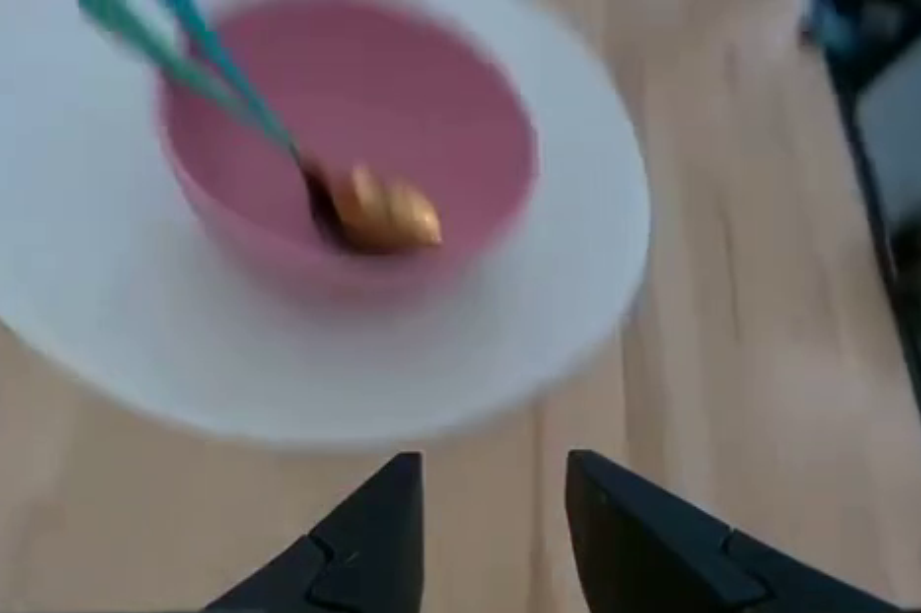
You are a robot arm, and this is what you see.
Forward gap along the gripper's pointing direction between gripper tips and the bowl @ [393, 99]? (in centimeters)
Close to 22.9 cm.
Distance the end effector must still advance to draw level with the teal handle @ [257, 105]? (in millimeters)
Around 180 mm forward.
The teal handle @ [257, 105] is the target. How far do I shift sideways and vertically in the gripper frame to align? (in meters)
It's 0.081 m to the left and 0.065 m up in the gripper's frame.
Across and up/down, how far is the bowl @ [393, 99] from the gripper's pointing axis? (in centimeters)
The in-plane displacement from the gripper axis to the bowl @ [393, 99] amounts to 2.9 cm to the left and 6.9 cm up.
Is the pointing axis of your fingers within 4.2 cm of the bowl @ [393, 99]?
no
